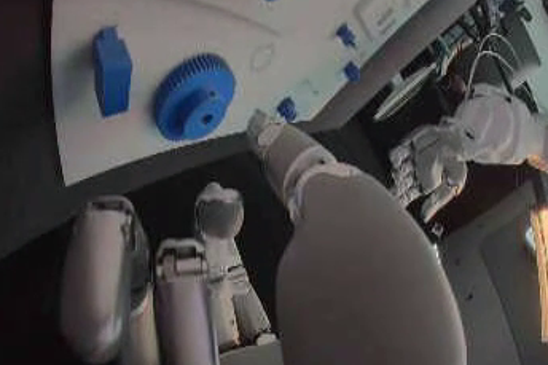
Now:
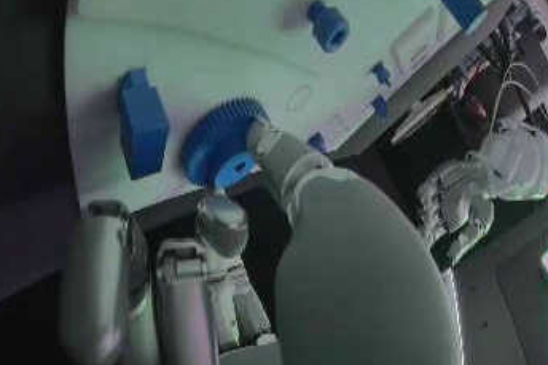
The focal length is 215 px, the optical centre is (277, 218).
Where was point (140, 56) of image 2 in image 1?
[112, 16]
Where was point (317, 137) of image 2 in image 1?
[288, 102]
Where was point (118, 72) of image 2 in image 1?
[93, 30]
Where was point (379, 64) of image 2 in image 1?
[343, 27]
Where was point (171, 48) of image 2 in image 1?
[137, 8]
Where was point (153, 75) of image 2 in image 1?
[122, 31]
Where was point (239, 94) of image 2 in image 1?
[203, 50]
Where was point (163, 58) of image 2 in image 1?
[131, 17]
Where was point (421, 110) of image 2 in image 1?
[404, 86]
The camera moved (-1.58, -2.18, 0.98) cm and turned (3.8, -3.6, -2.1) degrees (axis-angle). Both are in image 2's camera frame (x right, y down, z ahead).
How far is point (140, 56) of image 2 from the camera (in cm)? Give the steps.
In image 1: (112, 16)
Lens distortion: too large to triangulate
Depth ≈ 5.9 cm
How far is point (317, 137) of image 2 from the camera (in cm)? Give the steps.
In image 1: (288, 102)
Lens distortion: too large to triangulate
Depth ≈ 25.2 cm
